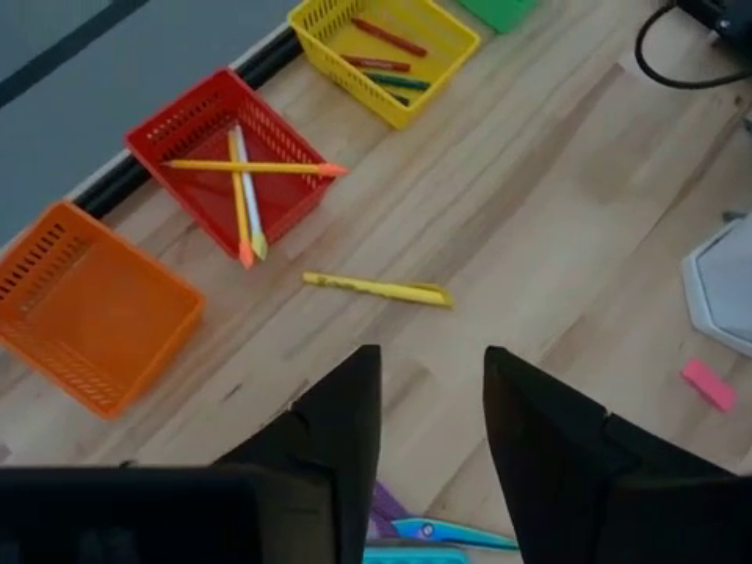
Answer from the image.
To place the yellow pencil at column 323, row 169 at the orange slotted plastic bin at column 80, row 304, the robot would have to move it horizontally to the left in the image.
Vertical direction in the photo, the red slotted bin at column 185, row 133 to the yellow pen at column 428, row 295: down.
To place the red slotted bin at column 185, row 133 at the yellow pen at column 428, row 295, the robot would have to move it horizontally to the right in the image.
